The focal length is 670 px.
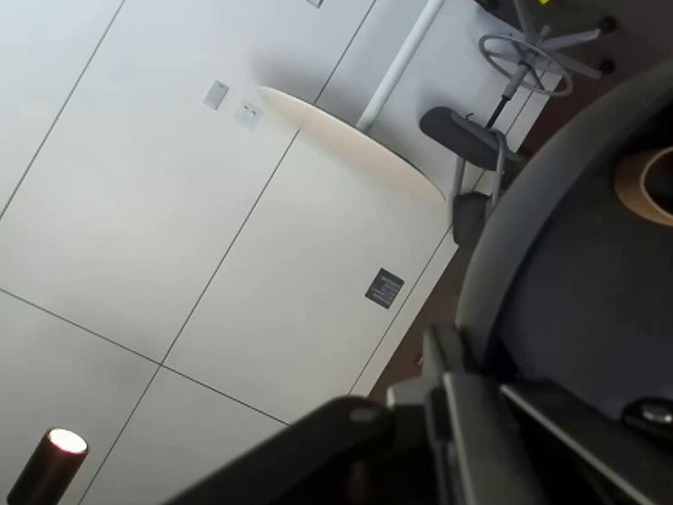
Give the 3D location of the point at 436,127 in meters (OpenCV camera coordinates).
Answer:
(0.461, -0.575, 3.090)

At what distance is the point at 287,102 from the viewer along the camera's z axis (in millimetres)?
2812

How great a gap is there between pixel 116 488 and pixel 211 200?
4.687 feet

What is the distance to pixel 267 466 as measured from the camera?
0.322ft

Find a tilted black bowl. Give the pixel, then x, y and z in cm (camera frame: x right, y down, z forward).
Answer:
[604,316], at (8.2, 2.0, 20.2)

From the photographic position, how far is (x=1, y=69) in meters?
2.868

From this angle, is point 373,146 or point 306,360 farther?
point 306,360

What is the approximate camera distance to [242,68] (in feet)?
10.284

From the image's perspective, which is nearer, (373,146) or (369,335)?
(373,146)

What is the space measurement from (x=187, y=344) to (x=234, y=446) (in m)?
0.584

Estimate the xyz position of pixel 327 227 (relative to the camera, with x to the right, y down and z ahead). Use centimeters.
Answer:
(-4.5, -12.1, 326.9)

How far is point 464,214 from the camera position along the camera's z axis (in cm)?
330.3

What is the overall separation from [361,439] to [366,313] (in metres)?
3.285

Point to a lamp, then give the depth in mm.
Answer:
(47, 477), 1893 mm

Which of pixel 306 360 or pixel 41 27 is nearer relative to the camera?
pixel 41 27

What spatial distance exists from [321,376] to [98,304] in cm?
112.3

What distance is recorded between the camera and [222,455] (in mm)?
3285

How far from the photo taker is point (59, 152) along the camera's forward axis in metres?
2.946

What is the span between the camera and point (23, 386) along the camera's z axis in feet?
9.755
